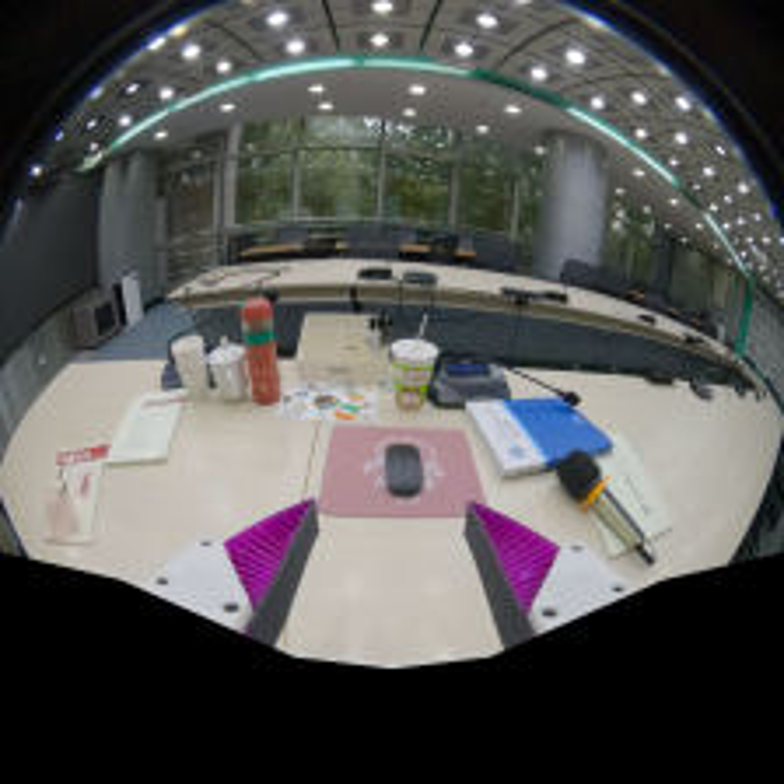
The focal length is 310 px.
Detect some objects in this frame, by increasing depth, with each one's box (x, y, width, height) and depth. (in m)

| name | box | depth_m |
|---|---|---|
| black conference microphone | [556, 452, 102, 115] | 0.425 |
| black computer mouse | [385, 444, 39, 53] | 0.469 |
| red mouse pad | [318, 427, 165, 91] | 0.482 |
| white paper booklet | [105, 388, 81, 74] | 0.508 |
| red thermos bottle | [242, 298, 38, 108] | 0.532 |
| white paper cup | [172, 336, 38, 66] | 0.536 |
| blue book | [466, 399, 146, 77] | 0.558 |
| white ceramic mug | [210, 336, 38, 66] | 0.566 |
| white paper cup | [392, 340, 46, 70] | 0.569 |
| colorful sticker sheet | [276, 382, 102, 42] | 0.655 |
| beige storage box | [294, 312, 94, 73] | 0.751 |
| black microphone | [500, 287, 70, 17] | 1.701 |

